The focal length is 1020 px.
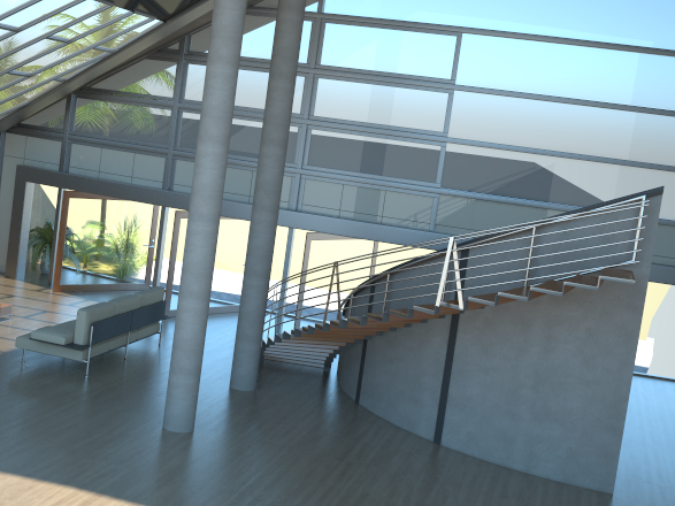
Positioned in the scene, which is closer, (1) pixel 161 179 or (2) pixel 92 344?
(2) pixel 92 344

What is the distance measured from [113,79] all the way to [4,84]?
2.46 m

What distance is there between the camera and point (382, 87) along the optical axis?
17582 mm

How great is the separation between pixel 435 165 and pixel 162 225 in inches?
204

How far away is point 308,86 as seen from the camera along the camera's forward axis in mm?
17818

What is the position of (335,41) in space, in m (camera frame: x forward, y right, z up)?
(17.68, -0.04, 3.68)

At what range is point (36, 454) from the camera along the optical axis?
421 inches

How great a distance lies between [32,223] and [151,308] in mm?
7643

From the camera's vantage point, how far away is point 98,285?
65.8 ft

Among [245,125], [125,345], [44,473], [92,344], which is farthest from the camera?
[245,125]

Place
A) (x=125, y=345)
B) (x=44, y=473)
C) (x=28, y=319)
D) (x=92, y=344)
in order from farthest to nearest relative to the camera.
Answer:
(x=28, y=319) → (x=125, y=345) → (x=92, y=344) → (x=44, y=473)

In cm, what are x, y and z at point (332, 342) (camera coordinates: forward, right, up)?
(1457, -7, -126)

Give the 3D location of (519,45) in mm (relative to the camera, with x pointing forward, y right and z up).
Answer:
(17142, 3027, 3469)

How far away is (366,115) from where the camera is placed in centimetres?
1769

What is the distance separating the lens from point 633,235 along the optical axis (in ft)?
39.2

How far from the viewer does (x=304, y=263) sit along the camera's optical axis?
17615mm

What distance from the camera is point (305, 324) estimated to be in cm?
1799

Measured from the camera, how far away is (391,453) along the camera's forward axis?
12.5 m

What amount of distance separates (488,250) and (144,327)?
230 inches

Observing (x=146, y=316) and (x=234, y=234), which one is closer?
(x=146, y=316)

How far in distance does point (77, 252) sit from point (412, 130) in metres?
6.97

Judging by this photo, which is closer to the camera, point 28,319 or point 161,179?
point 28,319

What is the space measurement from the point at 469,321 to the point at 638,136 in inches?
239
